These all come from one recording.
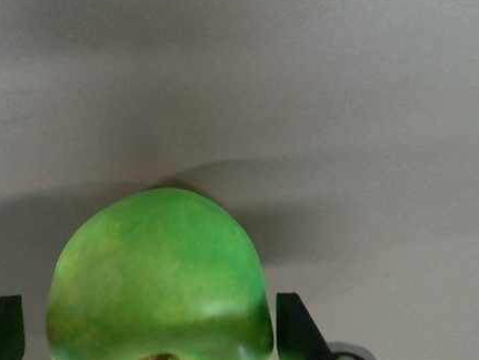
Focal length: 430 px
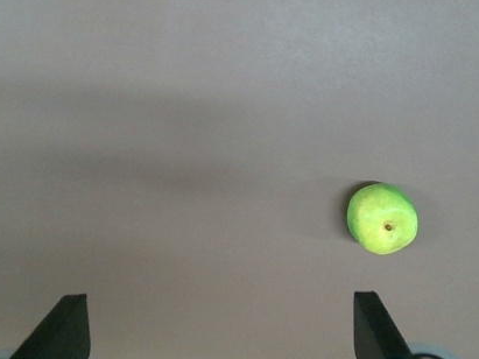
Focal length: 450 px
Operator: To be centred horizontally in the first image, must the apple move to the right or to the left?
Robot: right
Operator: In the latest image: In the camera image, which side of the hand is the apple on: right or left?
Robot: right
